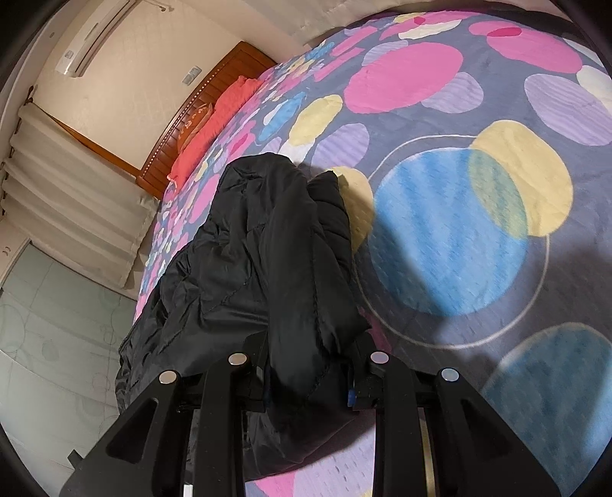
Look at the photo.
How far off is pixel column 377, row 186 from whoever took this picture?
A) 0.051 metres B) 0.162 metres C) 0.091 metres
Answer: B
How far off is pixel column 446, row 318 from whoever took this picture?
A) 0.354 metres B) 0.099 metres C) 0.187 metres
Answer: B
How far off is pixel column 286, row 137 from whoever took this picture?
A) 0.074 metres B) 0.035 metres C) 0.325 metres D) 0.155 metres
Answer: C
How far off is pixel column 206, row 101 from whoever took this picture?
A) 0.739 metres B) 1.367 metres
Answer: B
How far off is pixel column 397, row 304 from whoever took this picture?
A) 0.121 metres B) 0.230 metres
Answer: A
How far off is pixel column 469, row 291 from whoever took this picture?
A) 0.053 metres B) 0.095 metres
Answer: B
